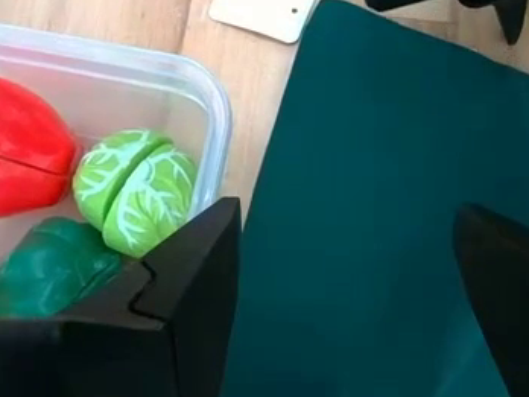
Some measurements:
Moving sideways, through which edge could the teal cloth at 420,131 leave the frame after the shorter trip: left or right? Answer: right
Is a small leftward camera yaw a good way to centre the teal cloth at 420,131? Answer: no
